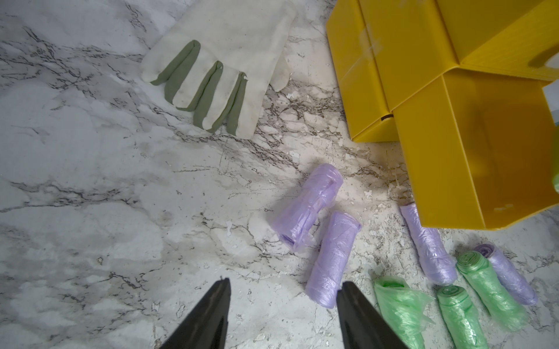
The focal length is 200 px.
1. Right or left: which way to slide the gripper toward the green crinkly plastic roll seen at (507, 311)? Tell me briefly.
The answer is right.
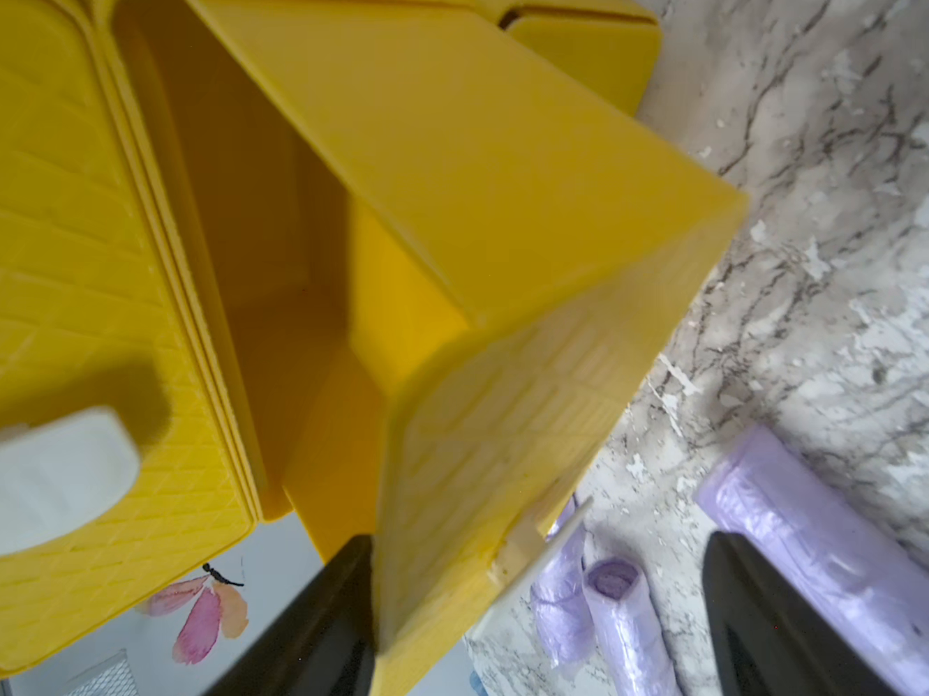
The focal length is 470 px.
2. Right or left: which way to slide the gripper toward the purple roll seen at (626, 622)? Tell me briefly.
The answer is right.
